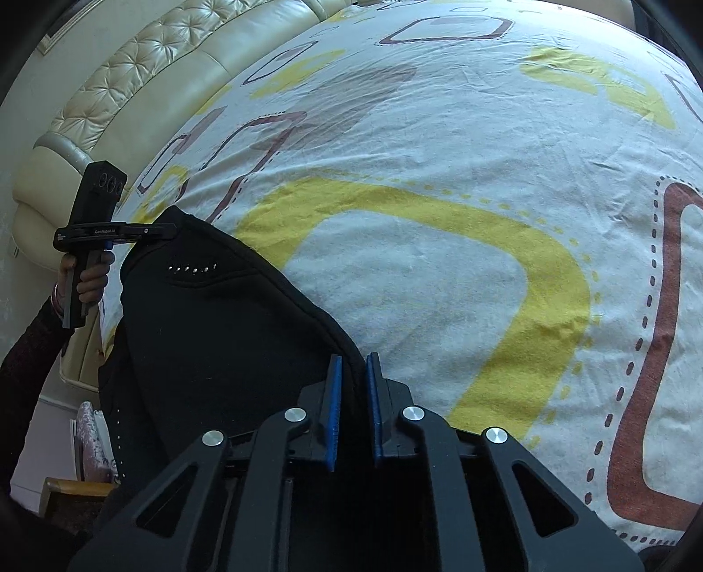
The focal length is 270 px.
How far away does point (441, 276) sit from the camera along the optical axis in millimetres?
119

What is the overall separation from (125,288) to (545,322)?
35.8cm

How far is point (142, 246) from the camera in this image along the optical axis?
0.790ft

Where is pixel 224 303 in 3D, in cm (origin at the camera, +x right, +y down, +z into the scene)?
(-8.8, 0.6, 16.4)

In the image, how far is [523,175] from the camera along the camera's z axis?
121 mm

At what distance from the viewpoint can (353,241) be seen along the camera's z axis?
0.485ft

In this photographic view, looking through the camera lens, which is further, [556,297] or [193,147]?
[193,147]

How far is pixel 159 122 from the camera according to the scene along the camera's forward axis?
61.9cm

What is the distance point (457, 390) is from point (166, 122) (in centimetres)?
112.7

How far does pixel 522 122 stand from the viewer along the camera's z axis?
0.135 metres

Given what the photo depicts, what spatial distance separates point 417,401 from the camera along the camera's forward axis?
10.2 centimetres

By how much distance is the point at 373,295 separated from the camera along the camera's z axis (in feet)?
0.424

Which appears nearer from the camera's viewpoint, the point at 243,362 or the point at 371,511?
the point at 371,511

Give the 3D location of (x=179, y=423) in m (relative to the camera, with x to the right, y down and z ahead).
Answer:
(-0.117, 0.085, 0.134)

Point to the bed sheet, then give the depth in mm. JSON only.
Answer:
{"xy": [418, 273], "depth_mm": 125}

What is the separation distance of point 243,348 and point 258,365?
16 millimetres

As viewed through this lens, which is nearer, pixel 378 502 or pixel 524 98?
pixel 378 502

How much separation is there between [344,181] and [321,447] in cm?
16.2

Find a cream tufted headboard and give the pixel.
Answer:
(145, 75)
